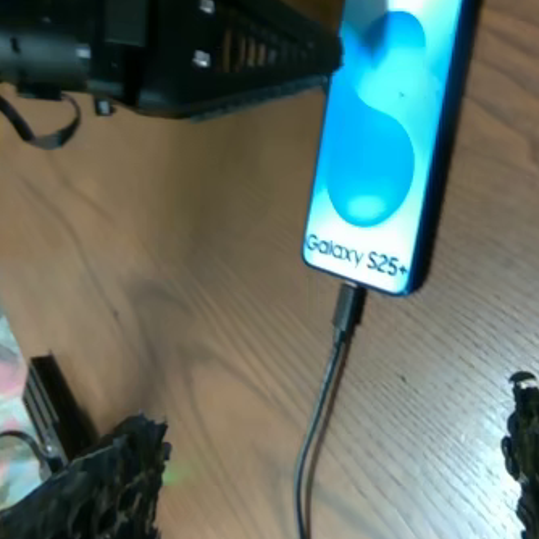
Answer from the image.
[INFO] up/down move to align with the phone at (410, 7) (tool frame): Up: 0.076 meters.
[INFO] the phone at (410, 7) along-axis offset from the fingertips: 0.188 meters.
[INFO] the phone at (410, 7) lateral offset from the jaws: Right: 0.042 meters.
